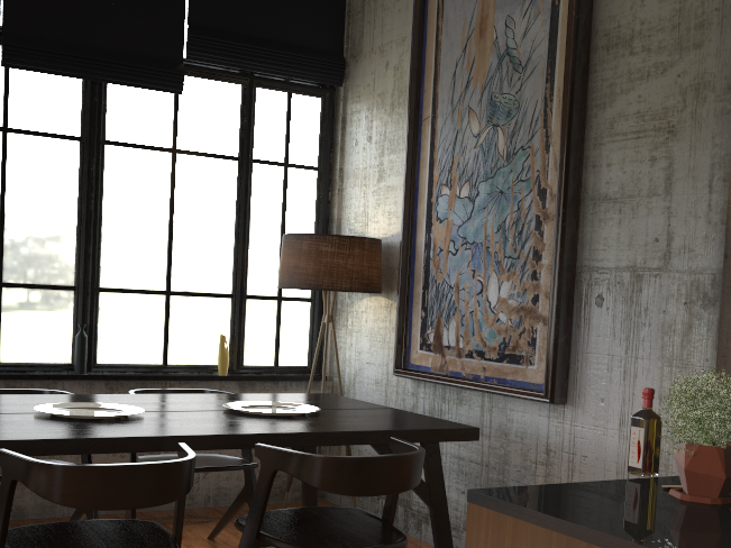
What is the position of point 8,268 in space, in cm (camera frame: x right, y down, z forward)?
(-242, -3, 672)

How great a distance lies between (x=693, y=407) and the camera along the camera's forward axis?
2.05 meters

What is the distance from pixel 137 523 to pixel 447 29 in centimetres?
395

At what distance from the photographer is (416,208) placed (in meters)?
6.91

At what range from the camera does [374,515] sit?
186 inches

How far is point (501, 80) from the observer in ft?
20.3

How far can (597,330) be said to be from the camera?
542cm

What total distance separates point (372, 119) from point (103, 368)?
2.71 metres

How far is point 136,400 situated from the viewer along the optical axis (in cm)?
551

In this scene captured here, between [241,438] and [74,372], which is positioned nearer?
[241,438]

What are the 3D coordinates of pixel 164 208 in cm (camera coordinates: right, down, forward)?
(-147, -48, 729)

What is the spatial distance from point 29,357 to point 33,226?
35.4 inches

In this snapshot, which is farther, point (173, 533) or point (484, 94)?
point (484, 94)

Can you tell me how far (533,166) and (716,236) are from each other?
4.46 feet

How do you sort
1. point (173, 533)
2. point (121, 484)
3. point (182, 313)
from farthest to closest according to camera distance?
point (182, 313) → point (173, 533) → point (121, 484)

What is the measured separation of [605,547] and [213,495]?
6016mm

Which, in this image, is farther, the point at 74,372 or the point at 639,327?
the point at 74,372

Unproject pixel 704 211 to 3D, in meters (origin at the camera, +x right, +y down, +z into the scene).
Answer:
(1.64, -0.30, 4.86)

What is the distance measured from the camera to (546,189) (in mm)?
5767

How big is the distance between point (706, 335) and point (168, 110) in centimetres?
423

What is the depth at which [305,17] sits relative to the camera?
7.78 meters

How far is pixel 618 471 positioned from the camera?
5.22m

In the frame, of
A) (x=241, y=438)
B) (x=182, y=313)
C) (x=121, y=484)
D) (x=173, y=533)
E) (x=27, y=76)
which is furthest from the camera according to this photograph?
(x=182, y=313)
